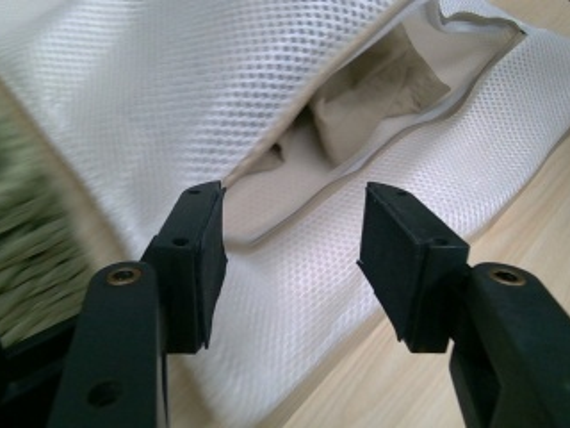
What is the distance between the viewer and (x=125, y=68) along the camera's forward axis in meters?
0.197

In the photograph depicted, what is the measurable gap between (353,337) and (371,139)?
0.421ft

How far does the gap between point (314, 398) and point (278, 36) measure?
0.538ft

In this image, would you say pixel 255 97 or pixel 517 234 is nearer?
pixel 255 97

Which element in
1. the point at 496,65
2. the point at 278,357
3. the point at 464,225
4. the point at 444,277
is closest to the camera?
the point at 444,277

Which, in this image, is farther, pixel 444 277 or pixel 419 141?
pixel 419 141

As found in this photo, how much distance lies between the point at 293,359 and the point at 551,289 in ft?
0.522

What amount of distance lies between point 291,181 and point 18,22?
0.665 feet

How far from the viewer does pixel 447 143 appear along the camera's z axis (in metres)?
0.265

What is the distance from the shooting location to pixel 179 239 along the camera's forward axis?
7.7 centimetres

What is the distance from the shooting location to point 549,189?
0.879ft

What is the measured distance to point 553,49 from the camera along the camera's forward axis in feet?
1.018

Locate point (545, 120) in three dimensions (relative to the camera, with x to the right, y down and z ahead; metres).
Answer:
(0.190, -0.068, 0.288)

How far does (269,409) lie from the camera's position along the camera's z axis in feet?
0.538

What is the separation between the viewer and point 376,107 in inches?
10.25

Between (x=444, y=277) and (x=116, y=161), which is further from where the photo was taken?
(x=116, y=161)

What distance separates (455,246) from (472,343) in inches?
0.69

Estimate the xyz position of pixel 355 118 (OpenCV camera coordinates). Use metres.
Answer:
(0.043, -0.059, 0.239)

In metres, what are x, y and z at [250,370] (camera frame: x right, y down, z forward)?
(-0.015, 0.067, 0.166)

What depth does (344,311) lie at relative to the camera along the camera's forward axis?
0.190 m

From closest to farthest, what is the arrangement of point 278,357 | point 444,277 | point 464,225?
1. point 444,277
2. point 278,357
3. point 464,225

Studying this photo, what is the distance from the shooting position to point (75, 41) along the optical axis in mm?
209

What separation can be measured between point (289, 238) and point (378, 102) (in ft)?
0.402
